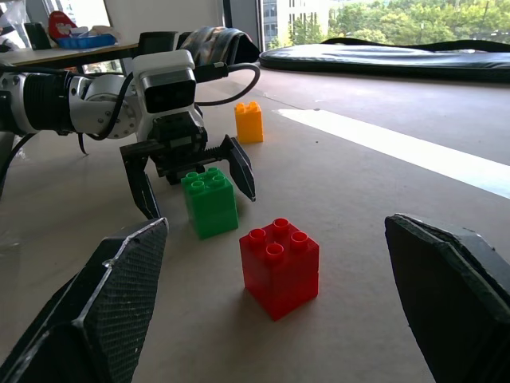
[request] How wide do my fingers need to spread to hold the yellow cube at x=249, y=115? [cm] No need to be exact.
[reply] Around 3cm.
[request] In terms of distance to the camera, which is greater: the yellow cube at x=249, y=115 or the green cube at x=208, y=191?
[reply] The yellow cube.
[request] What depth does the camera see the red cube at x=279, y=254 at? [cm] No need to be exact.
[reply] Around 15cm.
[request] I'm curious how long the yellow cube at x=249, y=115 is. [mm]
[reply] Around 45mm.
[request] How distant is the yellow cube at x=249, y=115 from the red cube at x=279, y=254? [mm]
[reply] Around 241mm.
